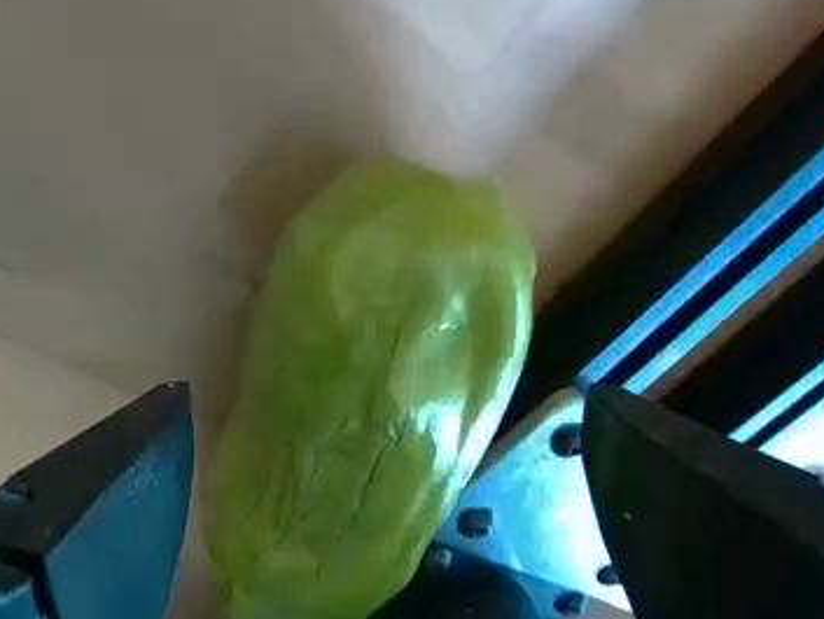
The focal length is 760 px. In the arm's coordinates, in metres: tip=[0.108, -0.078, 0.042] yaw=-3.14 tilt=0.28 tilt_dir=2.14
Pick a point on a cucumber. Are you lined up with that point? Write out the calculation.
Cucumber: at (388, 398)
Spot straight below the gripper: (395, 401)
Error right in the image ≈ -0.001 m
Error up in the image ≈ 0.000 m
Image right, in the arm's axes = (cos(yaw), sin(yaw)) = (cos(-3.14), sin(-3.14)) = (-1.000, -0.002)
Image up, in the arm's axes = (-sin(yaw), cos(yaw)) = (0.002, -1.000)
Move = error right * image right + error up * image up = -0.001 * (-1.000, -0.002) + 0.000 * (0.002, -1.000) = (0.001, 0.000) m
Target = tip + move = (0.108, -0.078) + (0.001, 0.000) = (0.109, -0.078) m
Length of the move = sqrt(0.001^2 + 0.000^2) = 0.001 m
Lined up (within 0.02 m)? 0.001 < 0.02, so yes
